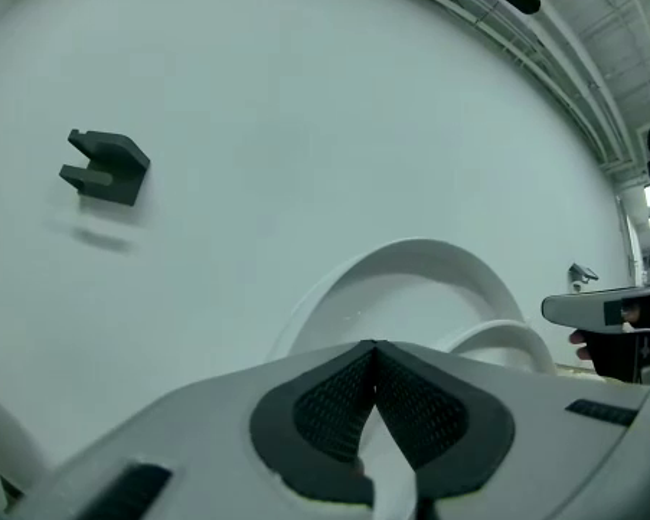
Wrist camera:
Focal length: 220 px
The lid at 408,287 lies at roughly 21.6 cm from the camera.
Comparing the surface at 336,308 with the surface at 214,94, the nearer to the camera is the surface at 336,308.
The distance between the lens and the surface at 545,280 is 57.7 cm.
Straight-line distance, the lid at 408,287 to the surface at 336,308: 8.5 cm.
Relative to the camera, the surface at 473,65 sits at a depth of 66.3 cm.
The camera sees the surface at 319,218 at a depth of 44.0 cm.
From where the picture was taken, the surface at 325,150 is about 45.7 cm away.
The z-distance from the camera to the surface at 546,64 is 71.1 cm.
